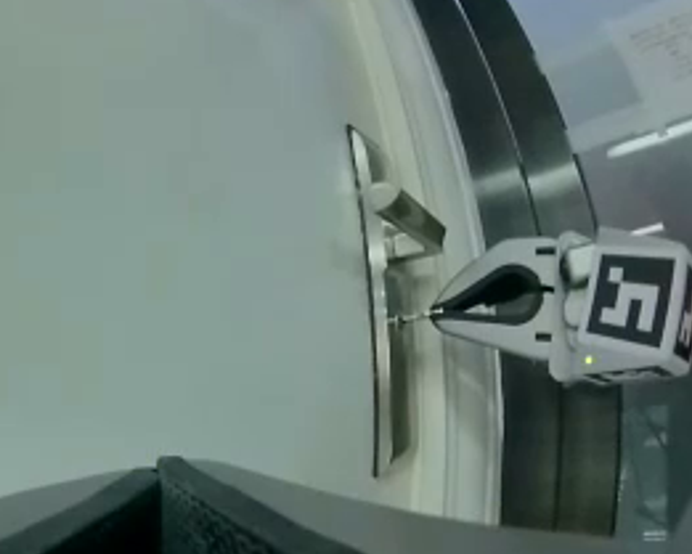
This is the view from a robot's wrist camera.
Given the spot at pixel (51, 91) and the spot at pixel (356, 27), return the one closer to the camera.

The spot at pixel (51, 91)

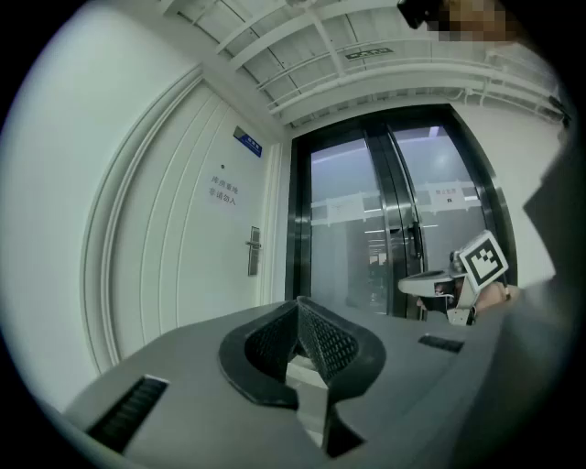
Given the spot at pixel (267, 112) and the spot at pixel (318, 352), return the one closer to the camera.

The spot at pixel (318, 352)

